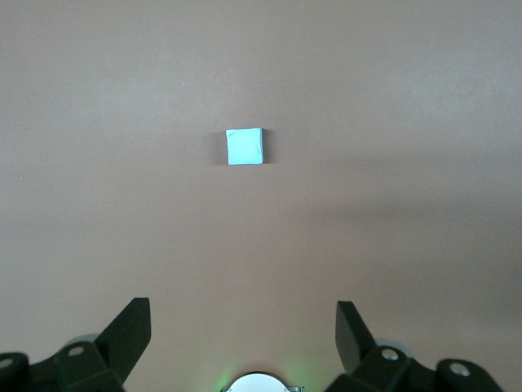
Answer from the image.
1. How much farther forward along the tool axis is the blue block at (245, 142) than the fingertips?
A: 61.2cm B: 39.6cm
B
2. Is it an upward or downward move in the gripper's image to point at the blue block at (245, 142)?
A: down B: up
B
